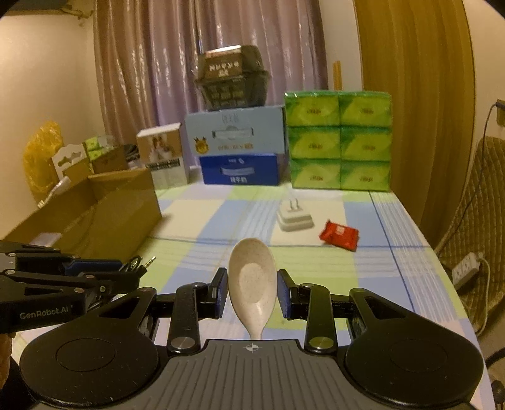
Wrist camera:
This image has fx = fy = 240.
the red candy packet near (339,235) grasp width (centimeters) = 3.8
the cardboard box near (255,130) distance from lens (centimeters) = 57.7
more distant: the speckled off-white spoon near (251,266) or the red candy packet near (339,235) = red candy packet
